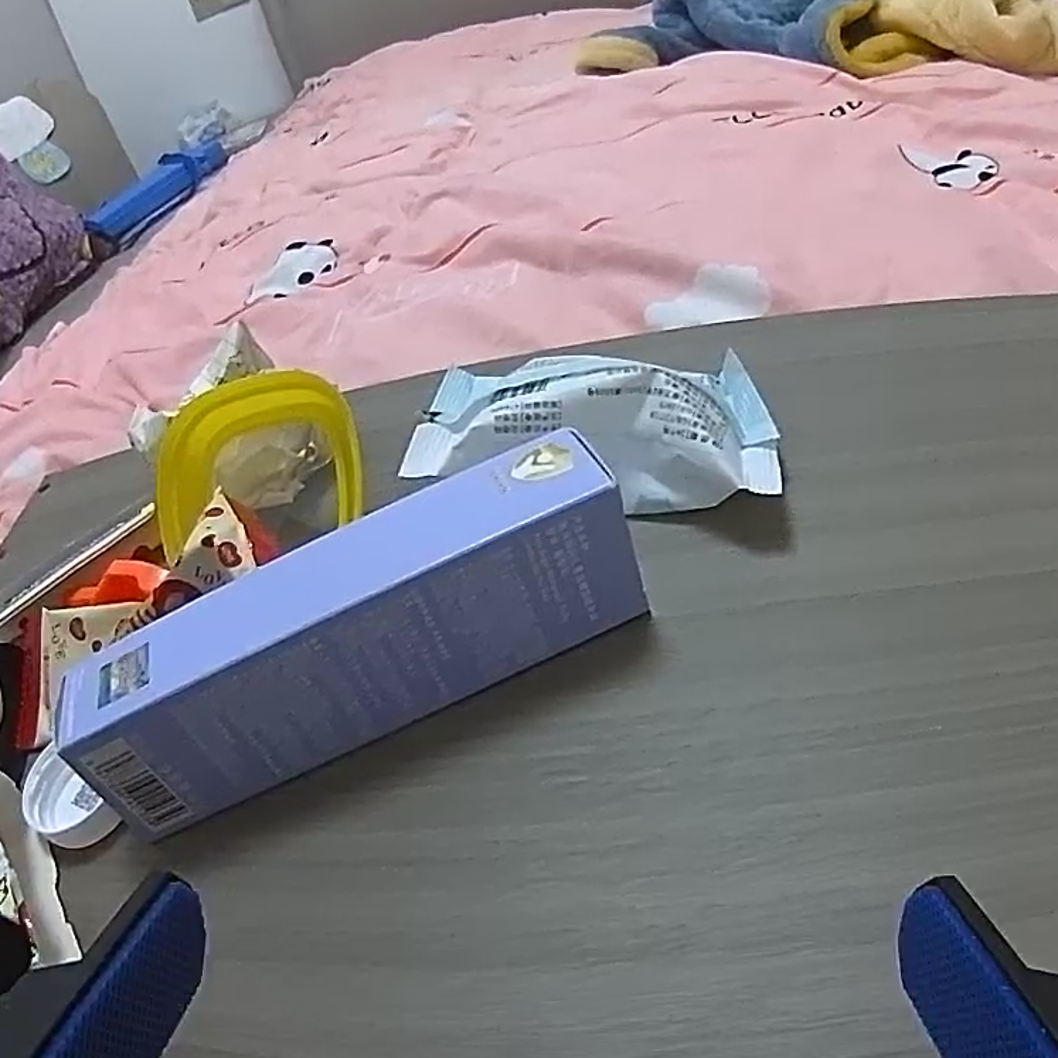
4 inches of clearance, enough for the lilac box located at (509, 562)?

yes

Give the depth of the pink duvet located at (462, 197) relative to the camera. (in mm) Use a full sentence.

From the lens, the pink duvet located at (462, 197) is about 702 millimeters away.

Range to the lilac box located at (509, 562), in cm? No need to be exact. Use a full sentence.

The distance between the lens and the lilac box located at (509, 562) is 20 centimeters.

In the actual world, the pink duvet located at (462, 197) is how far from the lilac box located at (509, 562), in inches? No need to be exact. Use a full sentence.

The actual distance between the pink duvet located at (462, 197) and the lilac box located at (509, 562) is close to 25 inches.

